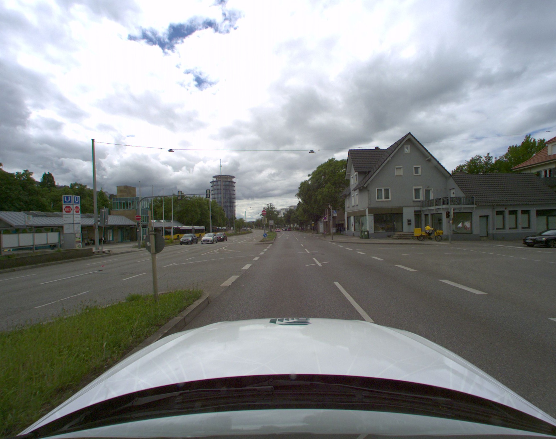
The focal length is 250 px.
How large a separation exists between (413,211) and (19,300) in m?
31.2

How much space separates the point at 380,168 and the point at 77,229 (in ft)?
96.8

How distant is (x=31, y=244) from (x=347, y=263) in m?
20.7

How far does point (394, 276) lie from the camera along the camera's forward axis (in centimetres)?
748

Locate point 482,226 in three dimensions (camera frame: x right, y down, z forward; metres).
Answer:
(20.59, 0.73, 23.99)

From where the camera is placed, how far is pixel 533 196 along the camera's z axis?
78.2 feet

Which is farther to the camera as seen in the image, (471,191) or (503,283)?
(471,191)

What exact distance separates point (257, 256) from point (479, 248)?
611 inches

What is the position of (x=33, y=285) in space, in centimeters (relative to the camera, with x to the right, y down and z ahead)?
(-833, 223, 869)

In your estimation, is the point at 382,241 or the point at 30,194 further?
the point at 30,194

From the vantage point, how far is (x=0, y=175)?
45.7m

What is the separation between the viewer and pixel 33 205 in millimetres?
50722

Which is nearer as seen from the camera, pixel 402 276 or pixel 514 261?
pixel 402 276

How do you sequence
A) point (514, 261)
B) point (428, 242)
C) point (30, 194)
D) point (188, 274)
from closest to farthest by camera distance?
point (188, 274)
point (514, 261)
point (428, 242)
point (30, 194)

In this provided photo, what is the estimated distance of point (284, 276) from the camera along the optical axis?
789 centimetres

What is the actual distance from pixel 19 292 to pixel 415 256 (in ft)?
50.7

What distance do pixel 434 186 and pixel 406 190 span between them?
324 centimetres

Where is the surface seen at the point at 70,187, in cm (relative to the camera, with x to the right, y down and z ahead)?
(-5150, -776, 6343)

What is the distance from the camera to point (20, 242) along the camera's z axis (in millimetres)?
16401

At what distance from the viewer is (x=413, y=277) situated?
23.5 feet

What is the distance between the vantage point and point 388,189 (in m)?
28.5

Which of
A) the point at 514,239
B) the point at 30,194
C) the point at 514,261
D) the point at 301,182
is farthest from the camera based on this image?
the point at 30,194

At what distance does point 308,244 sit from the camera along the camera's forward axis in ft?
76.6
